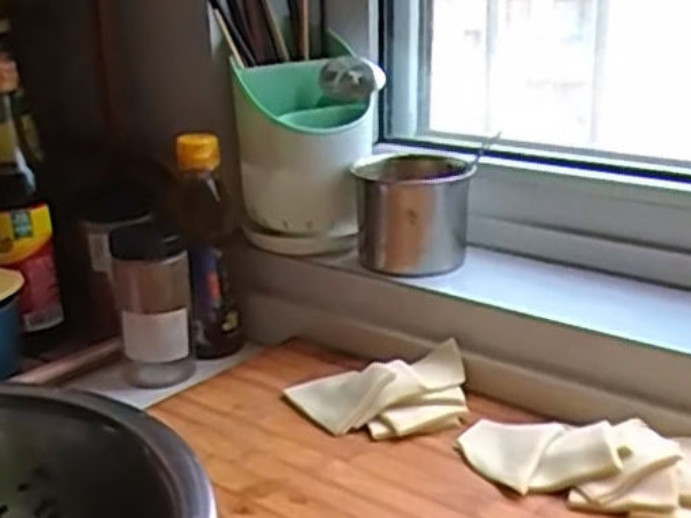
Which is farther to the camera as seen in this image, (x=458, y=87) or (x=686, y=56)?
(x=458, y=87)

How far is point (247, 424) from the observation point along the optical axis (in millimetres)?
585

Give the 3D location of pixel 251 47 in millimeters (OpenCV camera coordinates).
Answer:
(-76, -172, 718)

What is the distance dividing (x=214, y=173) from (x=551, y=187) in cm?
27.0

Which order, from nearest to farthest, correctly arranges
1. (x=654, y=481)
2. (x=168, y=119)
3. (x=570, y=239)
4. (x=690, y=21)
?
(x=654, y=481) < (x=570, y=239) < (x=690, y=21) < (x=168, y=119)

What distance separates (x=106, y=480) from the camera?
0.418 metres

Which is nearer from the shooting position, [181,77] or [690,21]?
[690,21]

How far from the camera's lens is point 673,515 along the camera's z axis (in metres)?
0.477

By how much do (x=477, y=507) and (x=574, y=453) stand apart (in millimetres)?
68

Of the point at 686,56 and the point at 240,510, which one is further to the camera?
the point at 686,56

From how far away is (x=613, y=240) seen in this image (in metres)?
0.663

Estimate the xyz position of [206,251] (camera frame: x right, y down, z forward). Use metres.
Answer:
(-0.109, -0.006, 0.693)

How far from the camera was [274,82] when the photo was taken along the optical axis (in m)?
0.722

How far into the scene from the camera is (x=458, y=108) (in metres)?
0.927

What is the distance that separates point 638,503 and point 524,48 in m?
0.572

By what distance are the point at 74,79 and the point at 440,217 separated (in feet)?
1.098

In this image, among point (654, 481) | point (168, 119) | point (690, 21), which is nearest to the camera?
point (654, 481)

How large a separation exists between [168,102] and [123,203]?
0.354 ft

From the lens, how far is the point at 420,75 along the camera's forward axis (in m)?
0.811

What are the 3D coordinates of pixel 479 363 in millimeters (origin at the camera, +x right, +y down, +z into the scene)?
(96, 75, 635)

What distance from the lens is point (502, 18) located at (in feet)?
2.976

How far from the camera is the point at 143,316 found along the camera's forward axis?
668 millimetres

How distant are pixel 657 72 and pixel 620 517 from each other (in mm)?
459
